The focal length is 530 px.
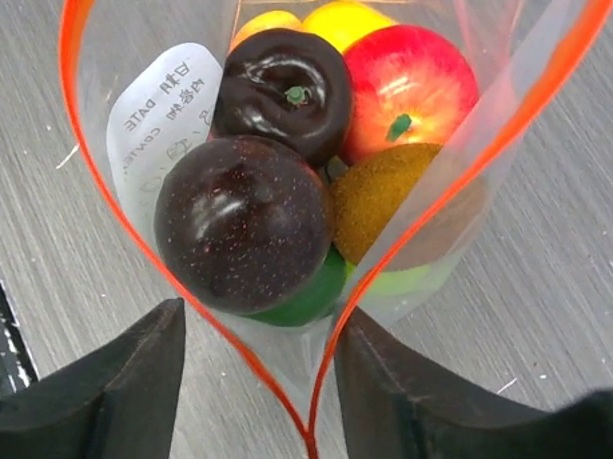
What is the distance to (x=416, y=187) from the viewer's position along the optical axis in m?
0.217

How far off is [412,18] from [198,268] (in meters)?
0.302

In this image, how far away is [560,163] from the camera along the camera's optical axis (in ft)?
1.242

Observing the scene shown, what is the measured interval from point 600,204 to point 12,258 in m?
0.398

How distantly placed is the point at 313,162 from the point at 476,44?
0.239 meters

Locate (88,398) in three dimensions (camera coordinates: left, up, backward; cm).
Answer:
(3.3, -2.6, -7.6)

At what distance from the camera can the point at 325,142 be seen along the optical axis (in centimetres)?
21.6

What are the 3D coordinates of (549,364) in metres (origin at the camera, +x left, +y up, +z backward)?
(-0.156, -0.087, -0.345)

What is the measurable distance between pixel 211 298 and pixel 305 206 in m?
0.045

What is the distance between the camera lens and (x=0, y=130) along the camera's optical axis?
349 mm

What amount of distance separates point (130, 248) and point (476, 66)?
0.276m

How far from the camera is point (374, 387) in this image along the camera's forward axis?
9.3 cm

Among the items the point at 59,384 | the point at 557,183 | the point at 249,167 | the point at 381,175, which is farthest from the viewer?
the point at 557,183

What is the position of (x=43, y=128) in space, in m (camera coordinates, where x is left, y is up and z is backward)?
(0.183, 0.070, -0.352)

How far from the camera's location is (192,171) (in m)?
0.173

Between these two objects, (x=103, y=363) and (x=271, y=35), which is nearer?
(x=103, y=363)

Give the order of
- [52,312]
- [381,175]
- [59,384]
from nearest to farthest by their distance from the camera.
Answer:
1. [59,384]
2. [381,175]
3. [52,312]

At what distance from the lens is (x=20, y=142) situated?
1.143 ft

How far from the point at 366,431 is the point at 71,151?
31.7 centimetres

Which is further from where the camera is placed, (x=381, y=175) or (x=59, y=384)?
(x=381, y=175)

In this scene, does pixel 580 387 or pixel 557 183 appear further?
pixel 557 183

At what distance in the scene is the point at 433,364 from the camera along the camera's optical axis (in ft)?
0.312

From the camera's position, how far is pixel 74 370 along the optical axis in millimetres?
91
